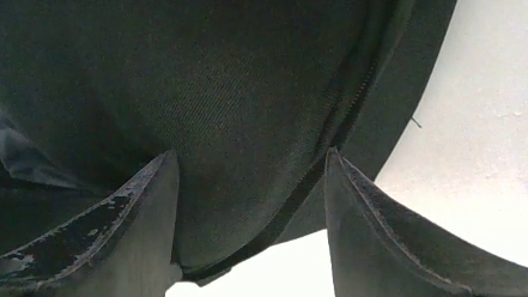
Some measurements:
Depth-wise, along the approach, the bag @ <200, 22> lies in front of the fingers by 6.7 cm.
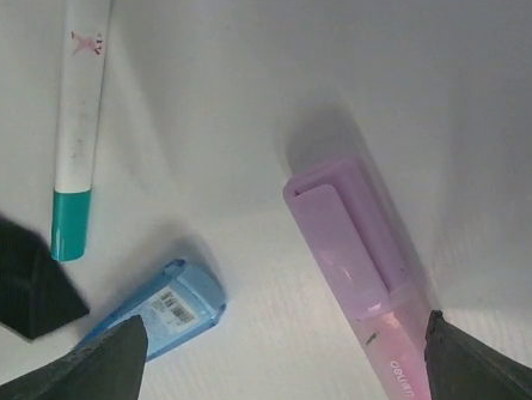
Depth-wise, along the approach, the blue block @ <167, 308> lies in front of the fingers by 2.2 cm.
